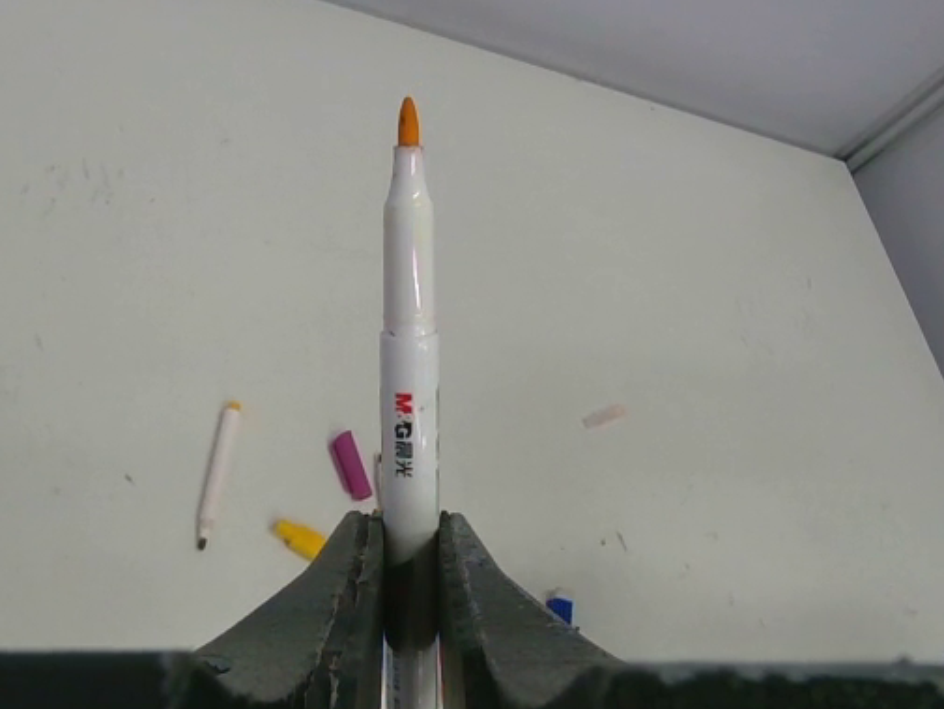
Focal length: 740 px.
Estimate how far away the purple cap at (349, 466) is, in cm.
44.0
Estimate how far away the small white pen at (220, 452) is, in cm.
43.0
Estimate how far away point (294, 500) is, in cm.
41.9
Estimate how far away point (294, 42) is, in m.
0.574
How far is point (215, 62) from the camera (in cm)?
53.1
